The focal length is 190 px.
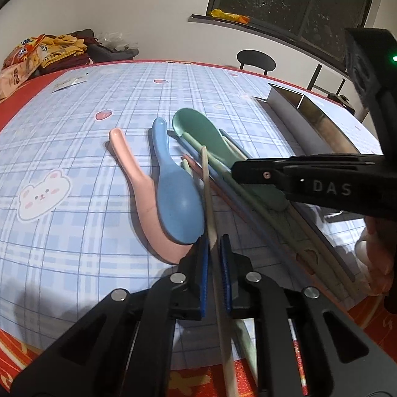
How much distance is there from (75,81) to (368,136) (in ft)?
2.855

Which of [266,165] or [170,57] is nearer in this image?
[266,165]

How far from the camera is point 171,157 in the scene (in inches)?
6.74

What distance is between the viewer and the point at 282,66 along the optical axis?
3.417ft

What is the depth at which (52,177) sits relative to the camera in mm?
144

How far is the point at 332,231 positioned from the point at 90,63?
3.108ft

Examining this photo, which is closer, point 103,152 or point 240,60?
point 103,152

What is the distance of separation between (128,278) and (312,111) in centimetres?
39.7

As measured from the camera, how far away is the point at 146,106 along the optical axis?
240 mm

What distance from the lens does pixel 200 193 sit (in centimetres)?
15.4

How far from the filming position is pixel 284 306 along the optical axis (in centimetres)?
5.6

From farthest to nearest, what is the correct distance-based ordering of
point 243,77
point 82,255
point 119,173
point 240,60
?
point 240,60 > point 243,77 > point 119,173 > point 82,255

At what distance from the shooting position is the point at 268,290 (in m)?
0.066

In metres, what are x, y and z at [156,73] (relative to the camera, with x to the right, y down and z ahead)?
(-0.101, -0.277, 0.347)

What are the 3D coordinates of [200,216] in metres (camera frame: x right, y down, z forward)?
(0.002, 0.012, 0.130)

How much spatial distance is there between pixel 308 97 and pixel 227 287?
630 mm

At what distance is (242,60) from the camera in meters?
0.896
